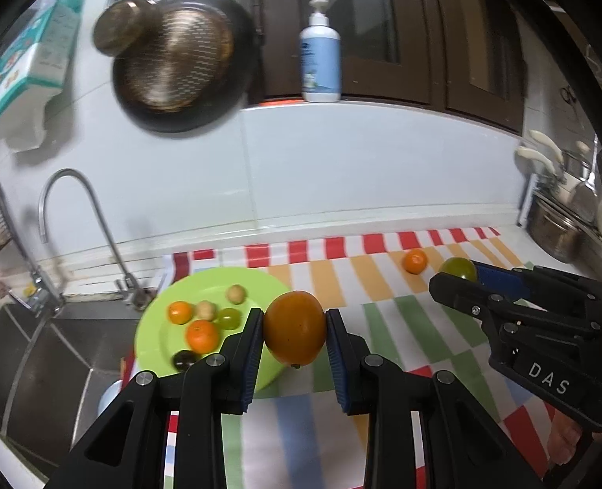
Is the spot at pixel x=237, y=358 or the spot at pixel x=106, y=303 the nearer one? The spot at pixel x=237, y=358
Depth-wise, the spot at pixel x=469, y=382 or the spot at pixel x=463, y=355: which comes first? The spot at pixel x=469, y=382
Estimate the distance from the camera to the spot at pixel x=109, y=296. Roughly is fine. 35 centimetres
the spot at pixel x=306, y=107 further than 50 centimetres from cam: No
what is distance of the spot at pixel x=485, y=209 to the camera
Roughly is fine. 46 centimetres
